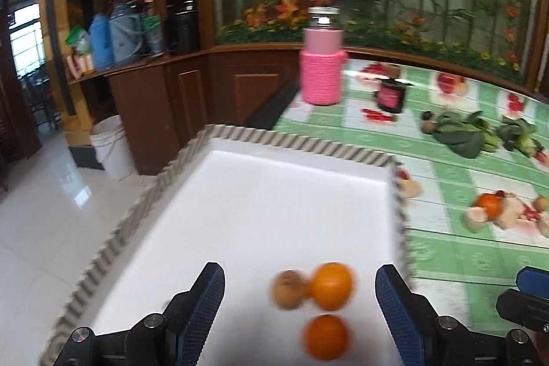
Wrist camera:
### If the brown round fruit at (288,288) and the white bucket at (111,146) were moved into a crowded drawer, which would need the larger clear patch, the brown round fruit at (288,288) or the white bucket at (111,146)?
the white bucket

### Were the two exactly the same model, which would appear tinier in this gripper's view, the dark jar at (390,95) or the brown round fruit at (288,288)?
the dark jar

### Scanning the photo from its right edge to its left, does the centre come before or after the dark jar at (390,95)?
after

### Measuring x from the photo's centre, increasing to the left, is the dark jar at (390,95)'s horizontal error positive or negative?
negative

